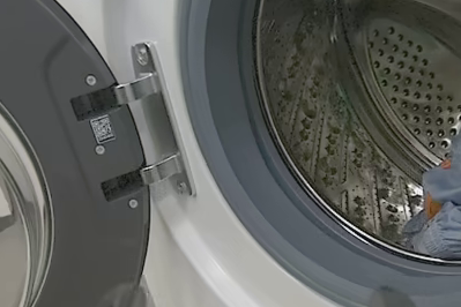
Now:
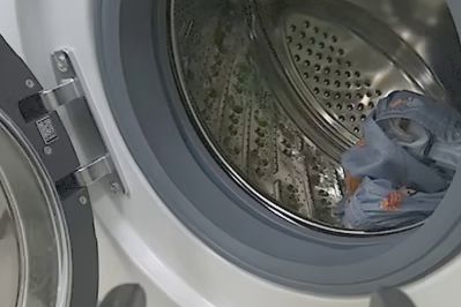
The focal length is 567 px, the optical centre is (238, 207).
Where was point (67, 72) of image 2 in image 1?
[147, 65]
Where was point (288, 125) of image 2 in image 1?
[360, 133]
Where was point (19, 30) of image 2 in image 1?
[102, 19]
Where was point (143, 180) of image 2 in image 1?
[212, 182]
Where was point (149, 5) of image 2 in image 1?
[239, 2]
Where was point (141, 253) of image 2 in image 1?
[203, 259]
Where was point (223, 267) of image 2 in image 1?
[286, 280]
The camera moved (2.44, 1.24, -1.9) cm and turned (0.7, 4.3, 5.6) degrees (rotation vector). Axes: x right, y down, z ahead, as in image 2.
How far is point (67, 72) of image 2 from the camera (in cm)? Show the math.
In image 1: (147, 65)
Lens distortion: small
Corrected for the turn = (147, 65) rotated by (-0.7, -4.3, -5.6) degrees = (90, 82)
Disparity in x = 90 - 67 = 23 px
Pixels from centre = 90 - 238 = -148 px
Depth = (focal length · move right - pixels from centre · move ahead) / disparity = (567 · 2.44 - (-148) · (-1.9)) / 23 = (1383.48 - 281.2) / 23 = 1102.28 / 23 = 47.9 cm
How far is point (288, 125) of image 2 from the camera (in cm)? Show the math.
In image 1: (360, 133)
Lens distortion: small
Corrected for the turn = (360, 133) rotated by (-0.7, -4.3, -5.6) degrees = (309, 132)
Disparity in x = 309 - 288 = 21 px
Pixels from centre = 309 - 238 = 71 px
Depth = (focal length · move right - pixels from centre · move ahead) / disparity = (567 · 2.44 - 71 · (-1.9)) / 21 = (1383.48 - (-134.9)) / 21 = 1518.38 / 21 = 72.3 cm
